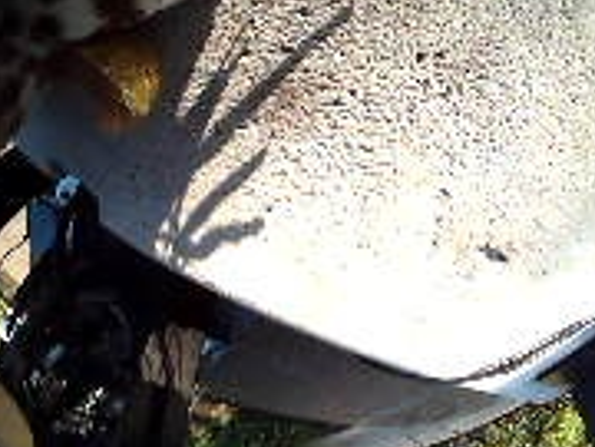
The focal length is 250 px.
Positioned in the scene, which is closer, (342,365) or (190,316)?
(190,316)

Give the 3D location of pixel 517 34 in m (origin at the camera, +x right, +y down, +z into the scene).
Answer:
(0.068, -0.069, 0.051)

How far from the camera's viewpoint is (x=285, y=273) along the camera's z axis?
0.403 feet

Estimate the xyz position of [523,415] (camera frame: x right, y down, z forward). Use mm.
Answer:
(3061, 2835, 1940)

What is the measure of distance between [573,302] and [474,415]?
3.271 m

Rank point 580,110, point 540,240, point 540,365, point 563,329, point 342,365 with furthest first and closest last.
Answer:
1. point 342,365
2. point 540,365
3. point 563,329
4. point 540,240
5. point 580,110

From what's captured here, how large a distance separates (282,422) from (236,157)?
7.208ft

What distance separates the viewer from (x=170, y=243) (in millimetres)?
118

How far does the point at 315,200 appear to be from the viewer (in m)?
0.099

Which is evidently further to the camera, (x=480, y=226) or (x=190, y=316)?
(x=190, y=316)

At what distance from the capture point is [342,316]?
5.53 inches

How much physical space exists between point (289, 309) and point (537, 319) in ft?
0.695

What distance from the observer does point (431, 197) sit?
92 millimetres

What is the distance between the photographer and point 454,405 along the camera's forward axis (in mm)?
1580

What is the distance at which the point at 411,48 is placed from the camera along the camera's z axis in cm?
6.3

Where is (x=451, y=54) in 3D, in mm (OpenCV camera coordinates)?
(45, -57, 62)

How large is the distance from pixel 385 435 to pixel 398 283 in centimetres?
296.1

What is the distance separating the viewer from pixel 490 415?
2041 millimetres

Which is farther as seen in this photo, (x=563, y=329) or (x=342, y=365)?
(x=342, y=365)

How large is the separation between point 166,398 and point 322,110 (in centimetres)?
19.9

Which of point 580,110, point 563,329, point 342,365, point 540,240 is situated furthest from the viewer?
point 342,365

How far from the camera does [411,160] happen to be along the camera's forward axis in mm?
85

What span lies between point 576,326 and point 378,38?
347mm
